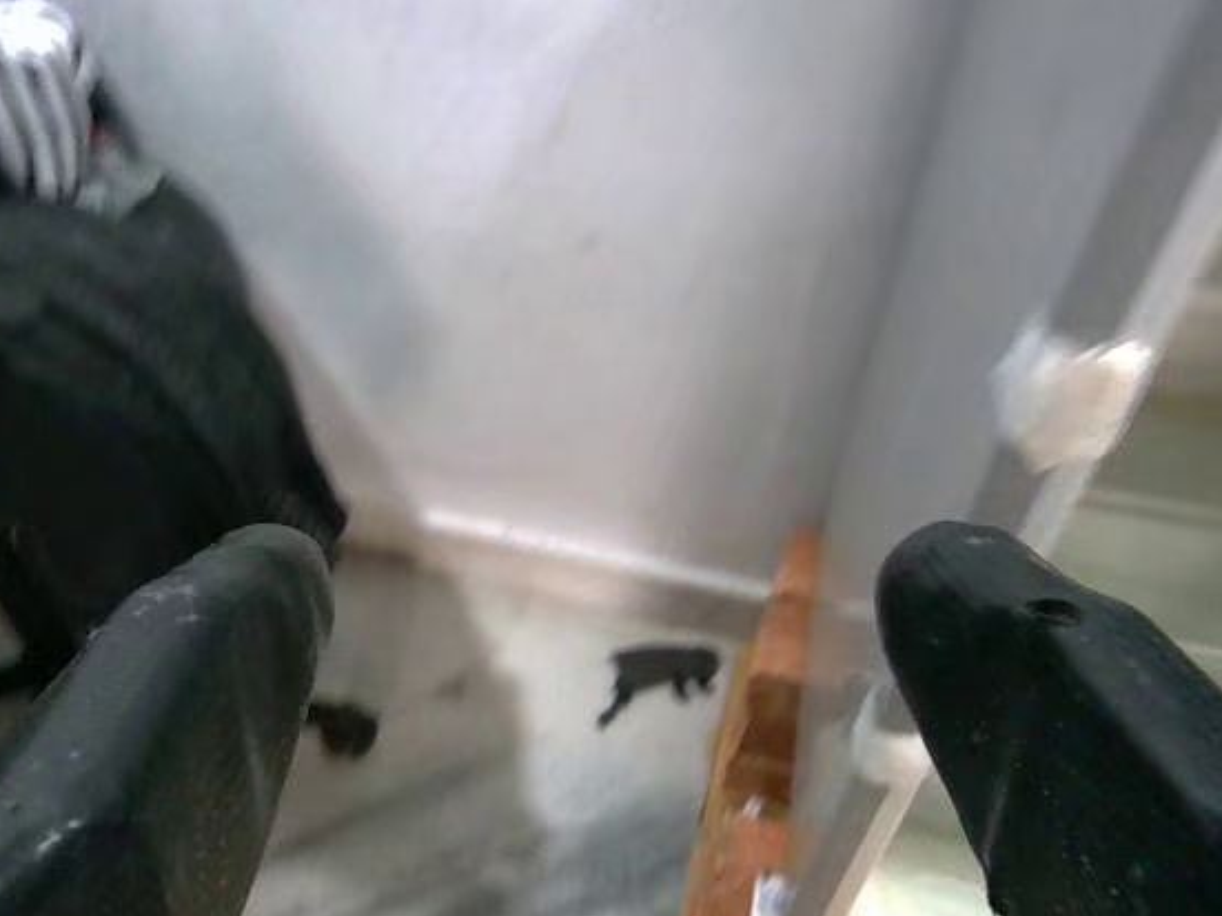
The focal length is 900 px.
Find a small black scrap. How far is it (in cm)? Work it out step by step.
Pixel: (653, 664)
Edges: (613, 689), (716, 654)
Size in pixels = √((716 - 613)² + (689 - 654)²) = 109 px
True size ≈ 12.3 cm
Depth = focal length × true size / size in pixels = 900 × 12.3 / 109 = 101.6 cm
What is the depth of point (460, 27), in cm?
67.0
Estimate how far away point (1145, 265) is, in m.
0.24
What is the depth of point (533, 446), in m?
0.92
